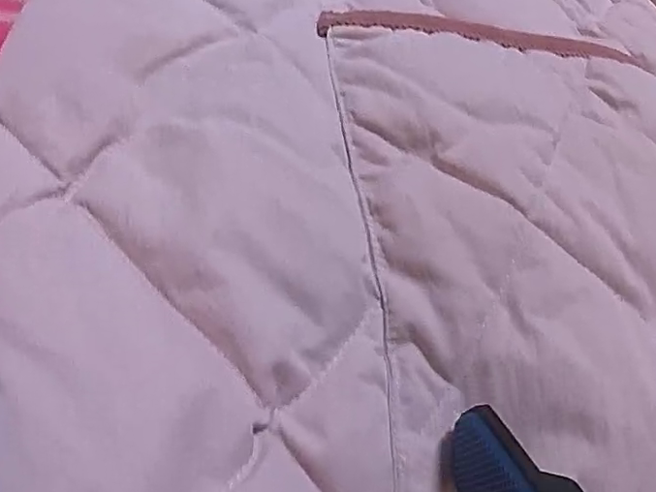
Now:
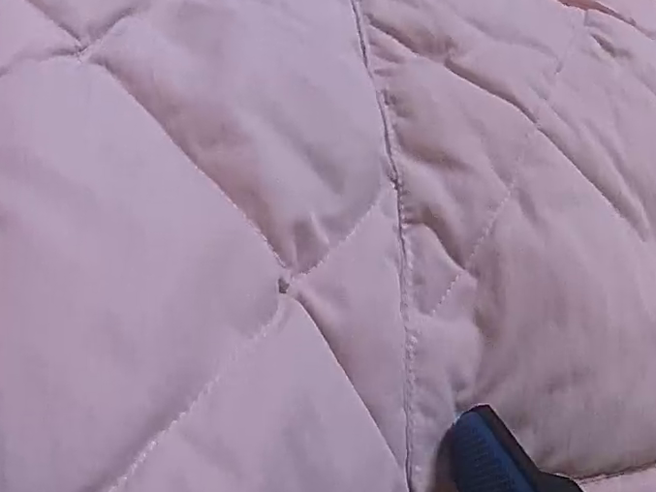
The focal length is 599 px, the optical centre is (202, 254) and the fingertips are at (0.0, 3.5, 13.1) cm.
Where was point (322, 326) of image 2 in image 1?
[302, 458]
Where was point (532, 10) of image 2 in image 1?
[527, 76]
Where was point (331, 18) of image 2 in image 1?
[312, 124]
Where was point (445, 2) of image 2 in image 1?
[431, 88]
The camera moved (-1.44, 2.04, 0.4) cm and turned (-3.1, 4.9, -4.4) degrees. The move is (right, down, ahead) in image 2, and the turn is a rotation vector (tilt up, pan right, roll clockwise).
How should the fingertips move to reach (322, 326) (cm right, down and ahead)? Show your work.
In image 1: (302, 458)
Lens distortion: too large to triangulate
Depth by eye ≈ 10.0 cm
Right of the camera = (x − centre x) × depth / focal length = (322 − 202) × 10.0 / 599 = 2.0 cm
Down from the camera = (y − centre y) × depth / focal length = (326 − 254) × 10.0 / 599 = 1.2 cm
From the fingertips = (right, down, depth) − fingertips = (2.0, 1.2, 10.0) − (0.0, 3.5, 13.1) = (2.0, -2.3, -3.1) cm
Would the fingertips close on that exact spot? no
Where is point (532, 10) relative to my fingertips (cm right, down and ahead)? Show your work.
In image 1: (527, 76)
Lens distortion: too large to triangulate
Depth by eye ≈ 15.2 cm
Right of the camera ≈ 10.1 cm
Down from the camera ≈ -7.5 cm
From the fingertips = (right, down, depth) − fingertips = (10.1, -7.5, 15.2) − (0.0, 3.5, 13.1) = (10.1, -11.0, 2.1) cm
Would the fingertips close on that exact spot? no
